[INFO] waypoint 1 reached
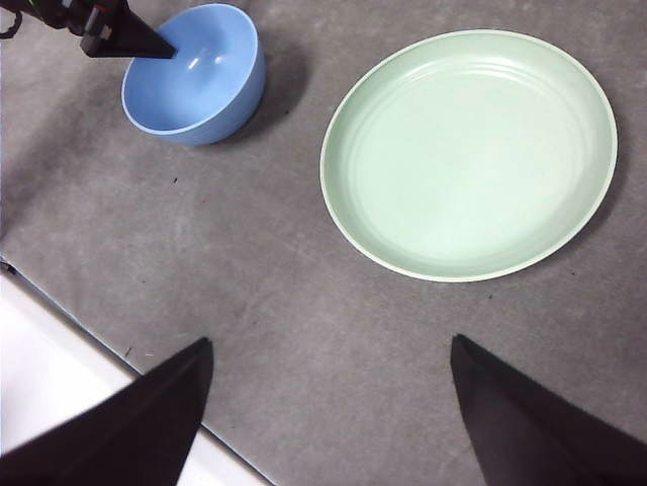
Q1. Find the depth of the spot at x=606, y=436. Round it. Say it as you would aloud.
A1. Seven centimetres

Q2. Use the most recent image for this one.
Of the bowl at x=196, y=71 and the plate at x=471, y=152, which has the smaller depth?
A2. The plate

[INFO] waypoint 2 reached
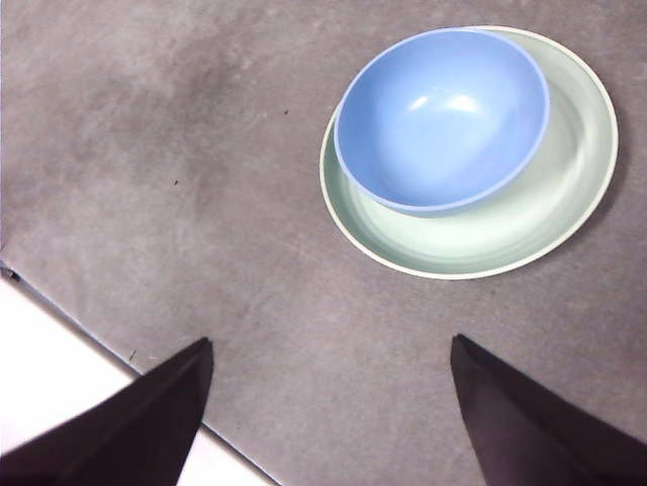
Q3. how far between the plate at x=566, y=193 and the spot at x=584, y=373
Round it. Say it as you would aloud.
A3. Eleven centimetres

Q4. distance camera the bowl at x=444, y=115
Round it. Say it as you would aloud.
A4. Thirty-six centimetres

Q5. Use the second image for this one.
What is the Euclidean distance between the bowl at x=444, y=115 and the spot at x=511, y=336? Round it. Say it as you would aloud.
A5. Eighteen centimetres

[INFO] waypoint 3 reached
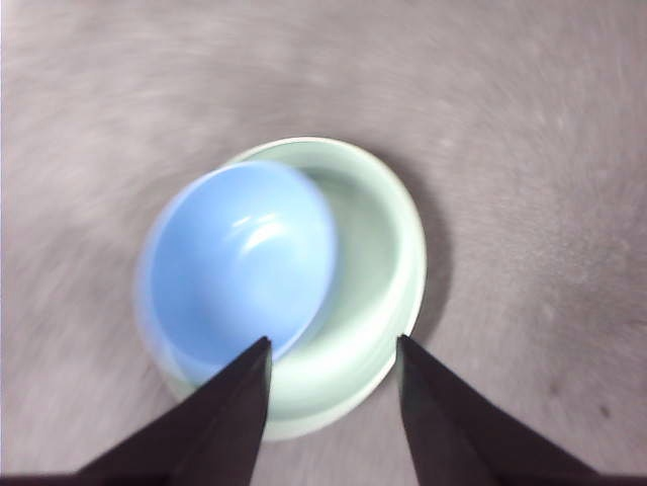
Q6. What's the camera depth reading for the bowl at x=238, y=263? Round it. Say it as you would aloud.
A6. Thirty-three centimetres

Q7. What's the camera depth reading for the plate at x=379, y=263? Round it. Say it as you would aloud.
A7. Twenty-nine centimetres

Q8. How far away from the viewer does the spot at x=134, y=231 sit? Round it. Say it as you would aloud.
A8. Forty centimetres

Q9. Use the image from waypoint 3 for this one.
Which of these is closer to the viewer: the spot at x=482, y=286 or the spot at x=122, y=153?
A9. The spot at x=482, y=286

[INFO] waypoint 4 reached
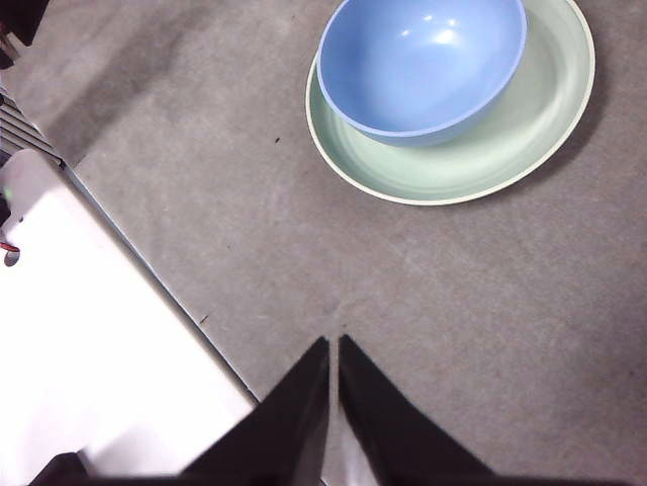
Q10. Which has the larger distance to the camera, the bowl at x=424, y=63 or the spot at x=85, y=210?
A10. The spot at x=85, y=210

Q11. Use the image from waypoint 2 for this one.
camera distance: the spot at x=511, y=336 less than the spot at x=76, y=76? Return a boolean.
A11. True

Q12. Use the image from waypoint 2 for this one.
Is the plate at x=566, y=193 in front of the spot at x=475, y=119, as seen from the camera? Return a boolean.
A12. True

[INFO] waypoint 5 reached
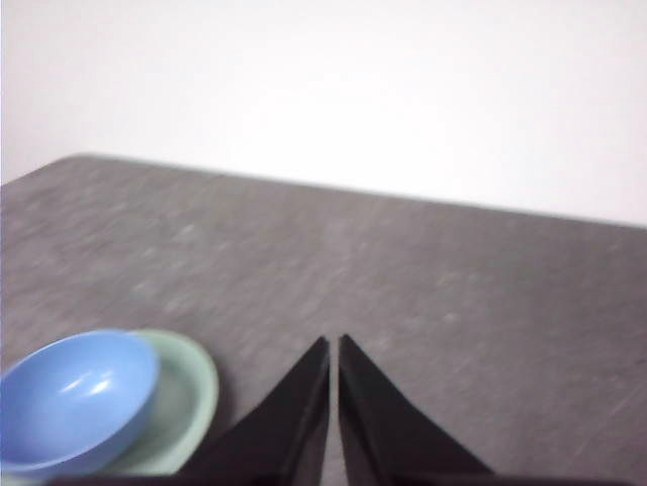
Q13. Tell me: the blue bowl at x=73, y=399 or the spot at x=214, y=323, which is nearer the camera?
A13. The blue bowl at x=73, y=399

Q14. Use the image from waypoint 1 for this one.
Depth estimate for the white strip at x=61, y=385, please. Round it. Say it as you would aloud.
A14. Thirty-eight centimetres

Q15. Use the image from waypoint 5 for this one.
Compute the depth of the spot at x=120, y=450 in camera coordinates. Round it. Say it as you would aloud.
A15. Thirty-five centimetres

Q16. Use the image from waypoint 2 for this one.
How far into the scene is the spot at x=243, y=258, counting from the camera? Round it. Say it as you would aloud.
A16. Thirty-seven centimetres

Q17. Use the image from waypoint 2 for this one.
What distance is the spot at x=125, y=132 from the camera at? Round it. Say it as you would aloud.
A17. Forty-seven centimetres

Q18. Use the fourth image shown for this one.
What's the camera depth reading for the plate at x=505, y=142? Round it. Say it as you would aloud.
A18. Thirty-one centimetres

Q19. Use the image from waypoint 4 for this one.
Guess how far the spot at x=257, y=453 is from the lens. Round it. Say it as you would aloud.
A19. Seven centimetres

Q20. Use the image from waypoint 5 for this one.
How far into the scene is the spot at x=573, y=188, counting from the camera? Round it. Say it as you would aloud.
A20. Sixty-seven centimetres

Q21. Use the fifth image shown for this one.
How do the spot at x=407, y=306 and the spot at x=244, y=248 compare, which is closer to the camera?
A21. The spot at x=407, y=306

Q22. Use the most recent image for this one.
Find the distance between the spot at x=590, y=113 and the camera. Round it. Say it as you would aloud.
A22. Sixty-one centimetres

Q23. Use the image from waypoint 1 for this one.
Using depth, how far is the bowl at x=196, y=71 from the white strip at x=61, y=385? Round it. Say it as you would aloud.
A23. Thirty-one centimetres

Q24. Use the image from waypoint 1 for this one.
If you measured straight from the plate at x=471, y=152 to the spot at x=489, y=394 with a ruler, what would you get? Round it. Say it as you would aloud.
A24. Twenty-seven centimetres

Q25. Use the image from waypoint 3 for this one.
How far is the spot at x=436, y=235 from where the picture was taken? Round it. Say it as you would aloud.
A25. Twenty-nine centimetres

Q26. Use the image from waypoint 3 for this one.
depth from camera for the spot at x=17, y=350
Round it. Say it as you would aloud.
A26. Forty-one centimetres

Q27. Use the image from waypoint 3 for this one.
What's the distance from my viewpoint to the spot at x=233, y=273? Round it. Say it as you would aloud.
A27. Thirty-three centimetres

